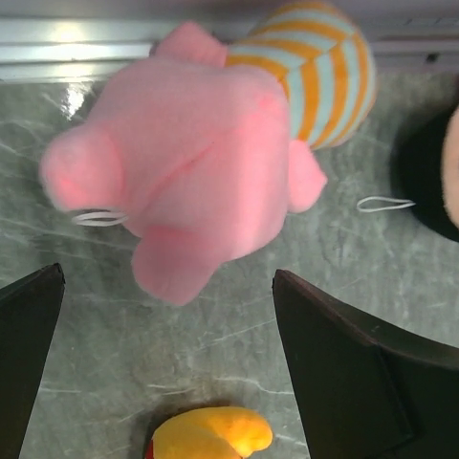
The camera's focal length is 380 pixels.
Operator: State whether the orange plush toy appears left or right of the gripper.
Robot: right
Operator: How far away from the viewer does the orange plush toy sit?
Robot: 23.8 cm
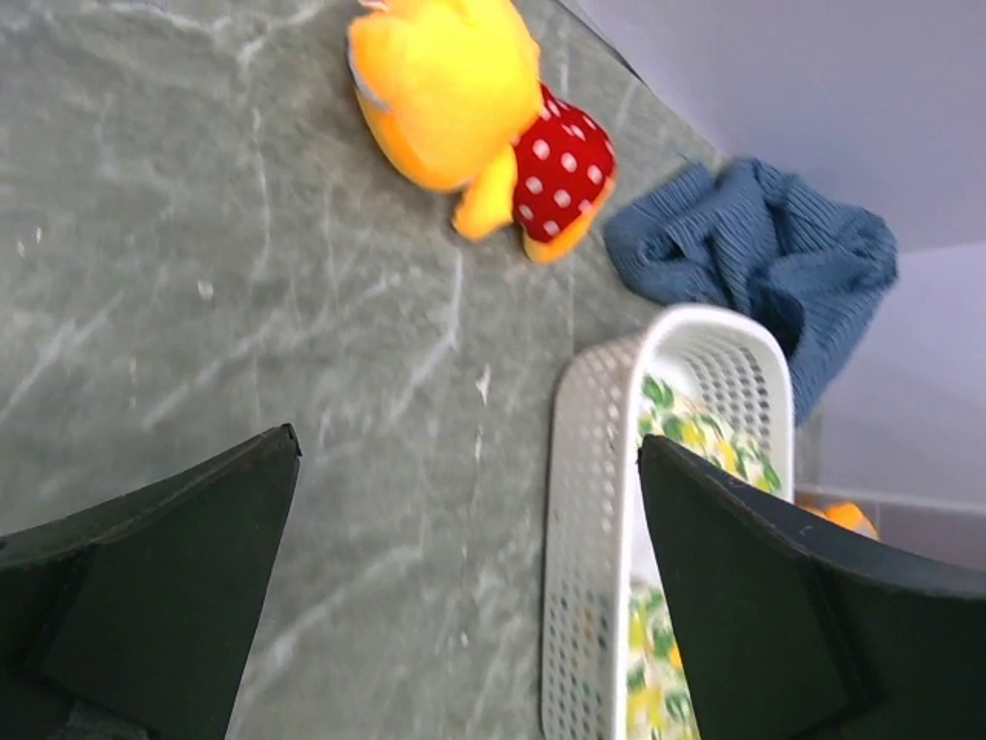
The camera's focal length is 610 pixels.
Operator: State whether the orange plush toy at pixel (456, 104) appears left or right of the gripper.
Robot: left
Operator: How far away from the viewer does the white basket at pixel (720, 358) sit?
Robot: 50.4 cm
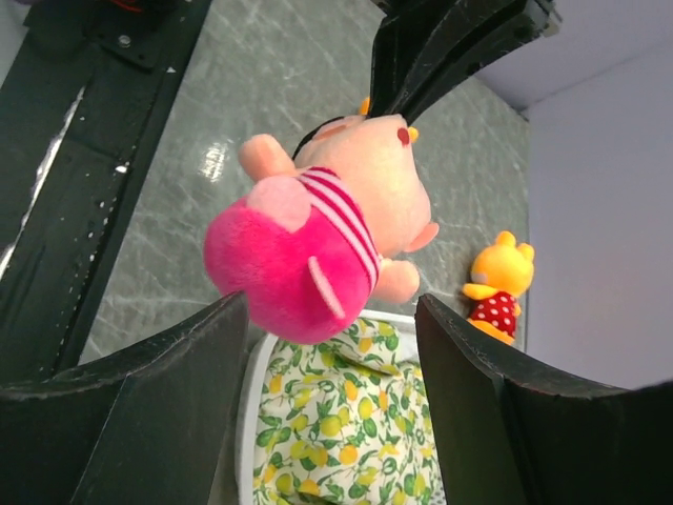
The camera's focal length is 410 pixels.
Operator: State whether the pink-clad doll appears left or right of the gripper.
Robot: left
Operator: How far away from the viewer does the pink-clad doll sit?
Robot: 19.0 cm
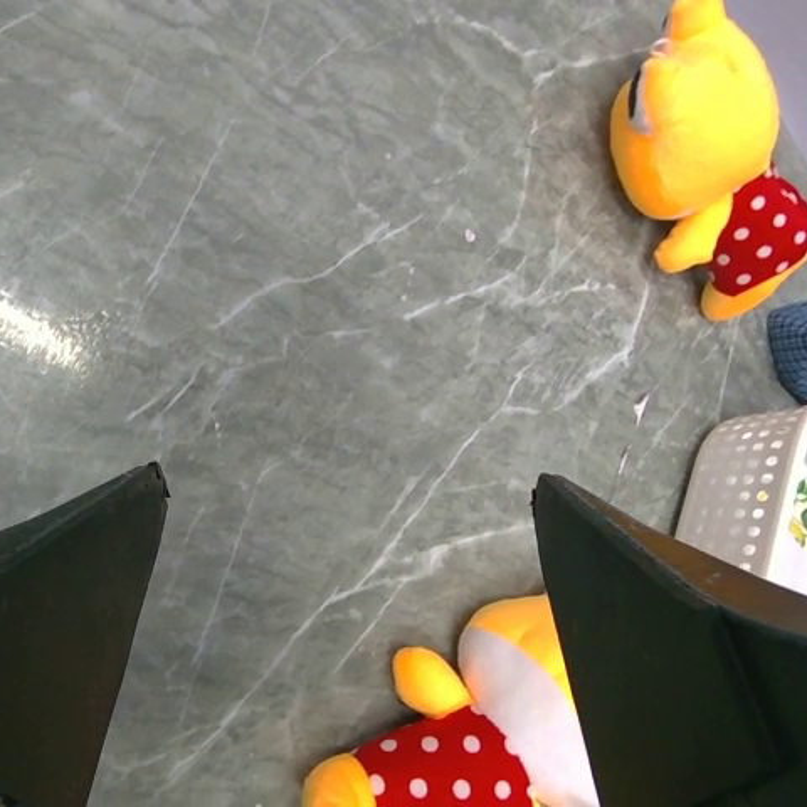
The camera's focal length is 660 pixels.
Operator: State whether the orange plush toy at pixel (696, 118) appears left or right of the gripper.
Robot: right
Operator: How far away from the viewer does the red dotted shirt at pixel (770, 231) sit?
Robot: 41.1 cm
